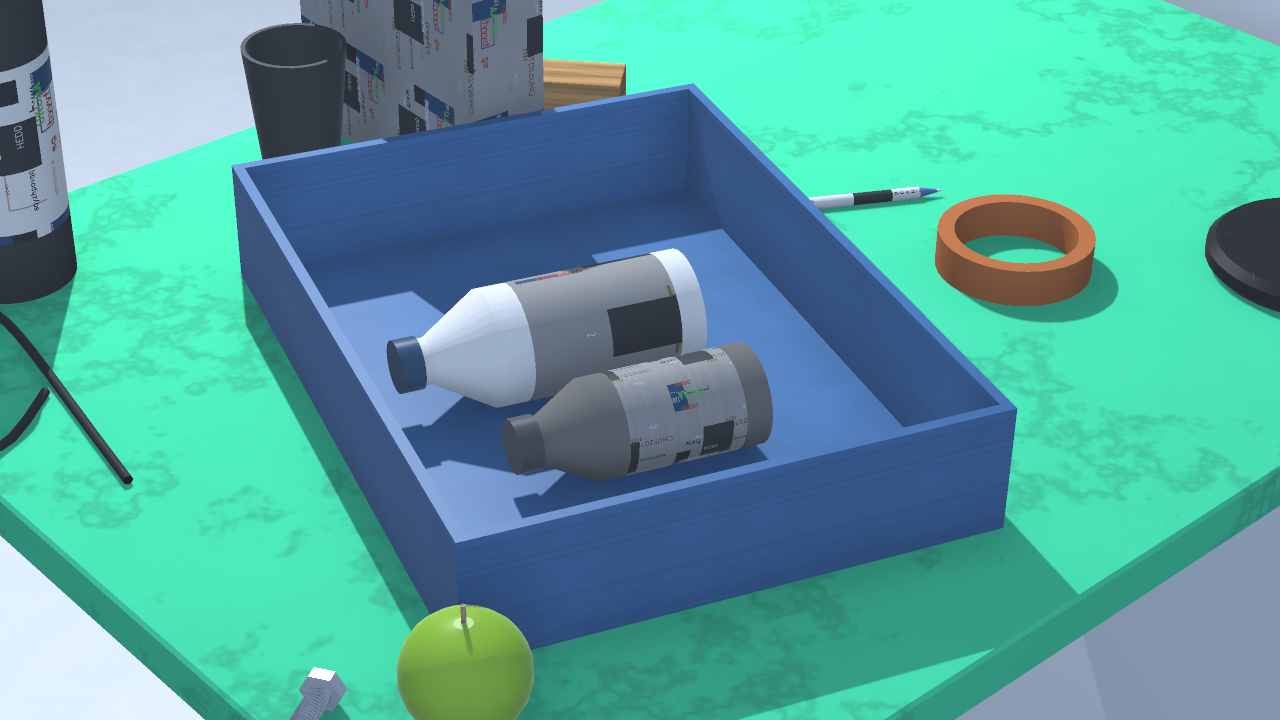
How far away from the viewer does point (x=216, y=198) sit?

5 ft.

depth of the pen at (x=871, y=197)

5 ft.

What's the distance from my viewpoint to point (x=107, y=347)?

5 ft.

Not the pixel distance, the real one: how far is the bottle at (x=556, y=330) from the pen at (x=871, y=197)?

1 ft.

quick q: the bottle at (x=556, y=330) under 9 ft from the cam? (yes/no)

Yes.

Camera distance of point (x=368, y=377)?

4 ft.

What's the distance from my viewpoint to point (x=519, y=510)?

4 ft.

So which is further, point (x=542, y=244) or point (x=491, y=626)?

Point (x=542, y=244).

